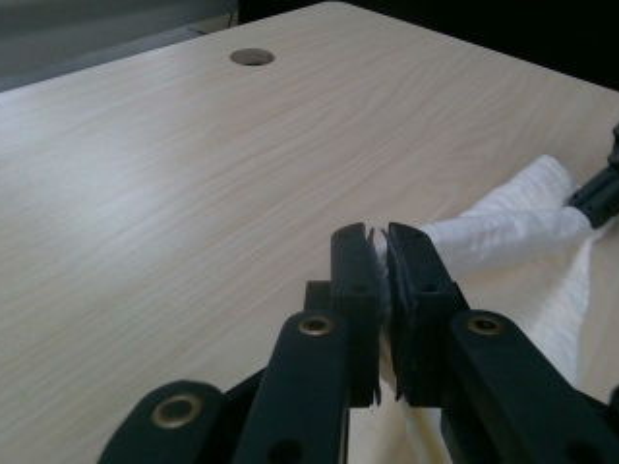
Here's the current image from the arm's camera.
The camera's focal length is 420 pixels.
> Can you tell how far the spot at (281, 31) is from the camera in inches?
20.9 inches
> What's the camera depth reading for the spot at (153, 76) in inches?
16.7 inches
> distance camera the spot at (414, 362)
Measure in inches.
3.0 inches
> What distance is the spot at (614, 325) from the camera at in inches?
9.0 inches
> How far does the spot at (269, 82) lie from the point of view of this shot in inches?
16.8 inches
